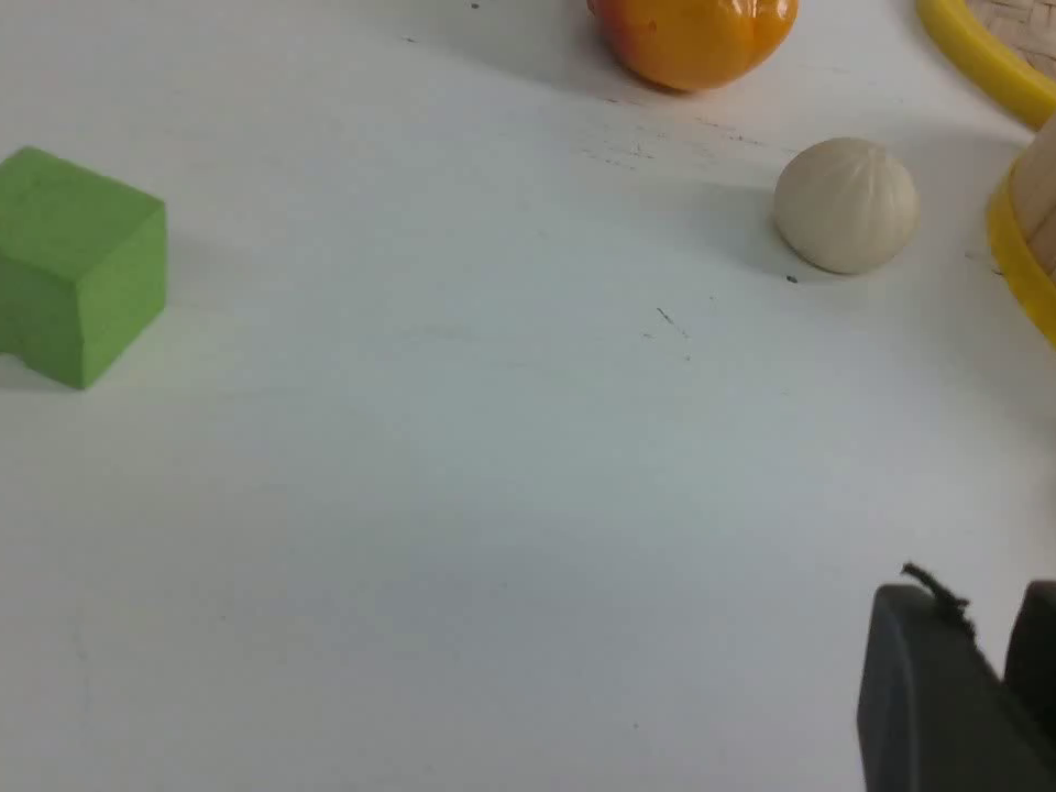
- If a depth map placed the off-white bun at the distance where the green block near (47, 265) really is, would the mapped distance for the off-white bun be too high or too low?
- Too low
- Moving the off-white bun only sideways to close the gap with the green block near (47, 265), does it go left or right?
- Left
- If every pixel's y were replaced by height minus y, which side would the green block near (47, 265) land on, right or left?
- Left
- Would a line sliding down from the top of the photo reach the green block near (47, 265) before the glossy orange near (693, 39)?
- No
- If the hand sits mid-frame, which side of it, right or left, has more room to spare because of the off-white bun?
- Left
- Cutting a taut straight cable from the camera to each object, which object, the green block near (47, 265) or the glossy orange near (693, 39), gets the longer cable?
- The glossy orange
